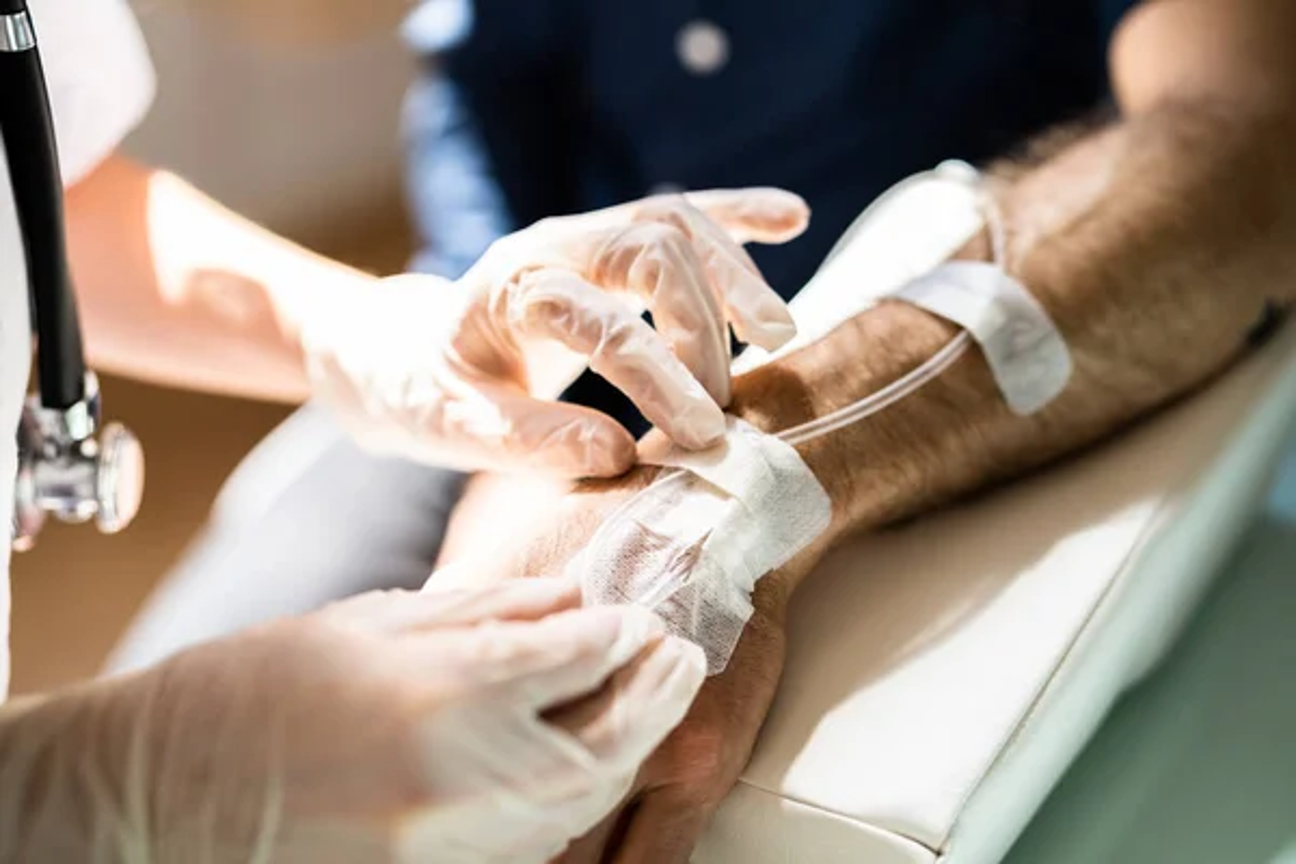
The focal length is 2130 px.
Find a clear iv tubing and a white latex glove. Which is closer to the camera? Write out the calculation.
Clear iv tubing: at (925, 368), depth: about 75.0 cm
White latex glove: at (554, 329), depth: about 67.7 cm
Compare the depths: 67.7 < 75.0
Closer: white latex glove
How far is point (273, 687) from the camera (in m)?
0.579
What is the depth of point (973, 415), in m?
0.751
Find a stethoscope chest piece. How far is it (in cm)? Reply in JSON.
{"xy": [74, 469], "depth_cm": 72.2}
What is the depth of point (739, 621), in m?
0.664
